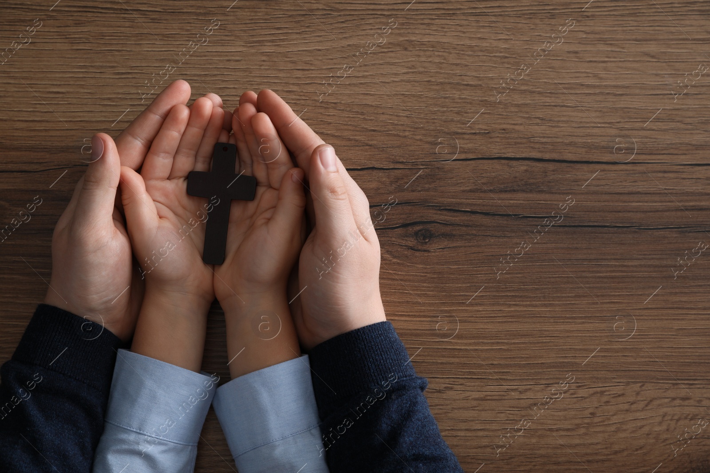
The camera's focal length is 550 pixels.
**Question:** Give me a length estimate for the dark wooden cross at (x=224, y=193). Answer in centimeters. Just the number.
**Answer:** 9.4

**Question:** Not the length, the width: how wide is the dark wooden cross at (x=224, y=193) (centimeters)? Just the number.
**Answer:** 5.1

